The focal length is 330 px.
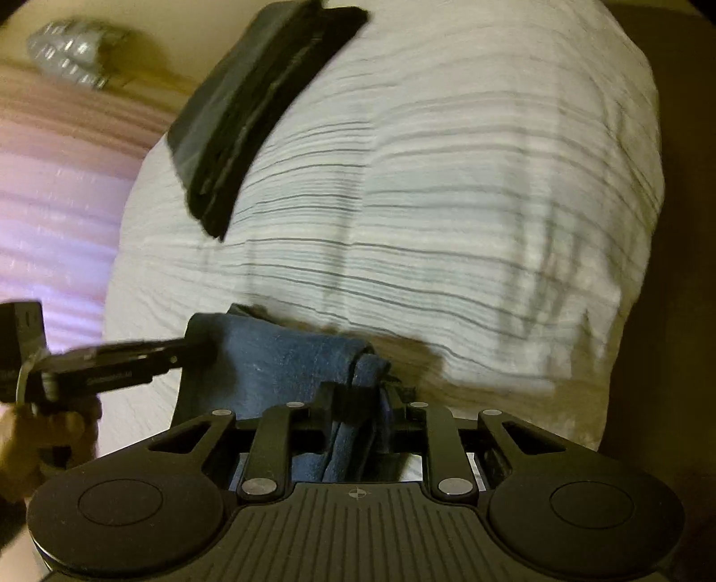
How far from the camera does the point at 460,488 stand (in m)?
0.06

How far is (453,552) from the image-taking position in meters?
0.04

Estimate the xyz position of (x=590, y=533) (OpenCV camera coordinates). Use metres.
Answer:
(0.041, 0.038, 0.036)

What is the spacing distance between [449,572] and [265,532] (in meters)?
0.03

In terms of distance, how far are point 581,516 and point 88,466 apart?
10.1 centimetres

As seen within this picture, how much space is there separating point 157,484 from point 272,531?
2.7 cm

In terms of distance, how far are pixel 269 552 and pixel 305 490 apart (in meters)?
0.02

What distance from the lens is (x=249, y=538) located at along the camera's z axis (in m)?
0.04

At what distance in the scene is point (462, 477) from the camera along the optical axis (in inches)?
2.36

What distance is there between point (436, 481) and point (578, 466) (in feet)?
0.11

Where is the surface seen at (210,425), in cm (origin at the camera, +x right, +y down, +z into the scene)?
(-4.0, 3.2, 8.3)

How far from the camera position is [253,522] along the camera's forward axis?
0.05m

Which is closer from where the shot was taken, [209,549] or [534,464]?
[209,549]

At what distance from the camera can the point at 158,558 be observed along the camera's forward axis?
0.03 meters

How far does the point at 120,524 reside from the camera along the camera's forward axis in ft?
0.12

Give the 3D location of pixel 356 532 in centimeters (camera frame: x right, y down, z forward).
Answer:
(0.0, 3.6, 4.6)

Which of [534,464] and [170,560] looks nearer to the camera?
[170,560]

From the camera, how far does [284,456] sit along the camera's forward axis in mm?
70

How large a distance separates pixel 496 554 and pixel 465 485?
0.02 meters

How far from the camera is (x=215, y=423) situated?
0.08 meters
